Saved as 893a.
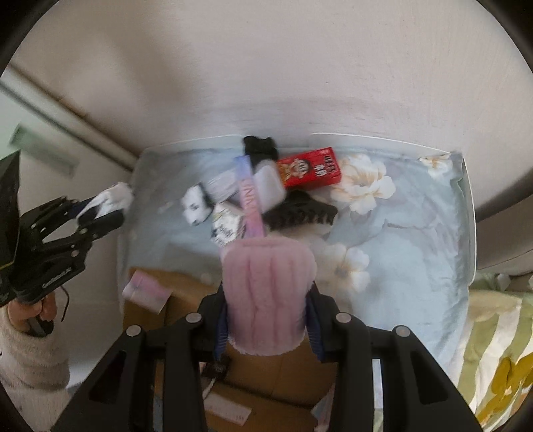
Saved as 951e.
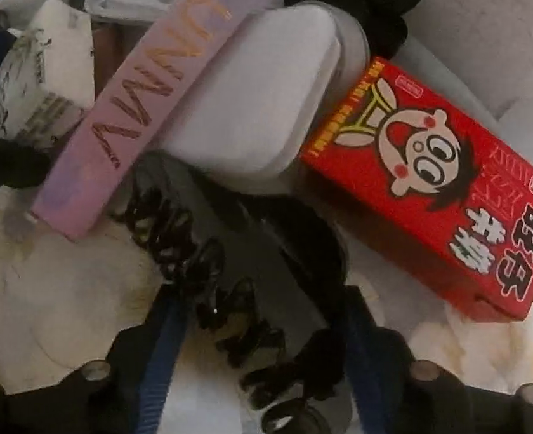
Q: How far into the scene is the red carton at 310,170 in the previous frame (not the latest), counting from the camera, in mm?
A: 302 mm
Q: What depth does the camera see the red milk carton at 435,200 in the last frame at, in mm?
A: 114 mm
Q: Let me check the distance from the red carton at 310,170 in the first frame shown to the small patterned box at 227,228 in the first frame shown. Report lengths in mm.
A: 156 mm
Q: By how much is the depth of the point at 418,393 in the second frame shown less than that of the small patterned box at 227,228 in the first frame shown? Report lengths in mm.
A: 240 mm
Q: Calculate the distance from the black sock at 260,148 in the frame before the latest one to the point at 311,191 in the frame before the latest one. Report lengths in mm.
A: 112 mm
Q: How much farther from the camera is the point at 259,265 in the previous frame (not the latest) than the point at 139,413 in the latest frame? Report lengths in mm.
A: 26 mm
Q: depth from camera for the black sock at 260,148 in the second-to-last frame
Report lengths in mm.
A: 330 mm
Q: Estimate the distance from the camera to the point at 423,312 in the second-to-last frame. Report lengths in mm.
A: 215 mm
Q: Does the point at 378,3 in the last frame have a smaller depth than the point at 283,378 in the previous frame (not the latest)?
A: Yes
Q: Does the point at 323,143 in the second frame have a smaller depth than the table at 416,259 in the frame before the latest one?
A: Yes
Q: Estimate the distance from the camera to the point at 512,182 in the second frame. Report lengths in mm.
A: 115 mm
